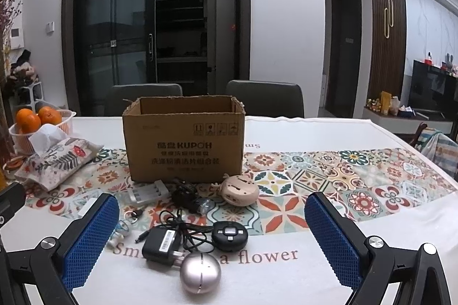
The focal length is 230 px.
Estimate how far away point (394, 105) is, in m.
2.046
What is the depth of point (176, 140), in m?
0.407
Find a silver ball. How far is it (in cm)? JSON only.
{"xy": [200, 273], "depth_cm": 22.9}
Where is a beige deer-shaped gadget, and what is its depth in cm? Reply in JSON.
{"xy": [239, 189], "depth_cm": 38.3}
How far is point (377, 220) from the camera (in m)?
0.308
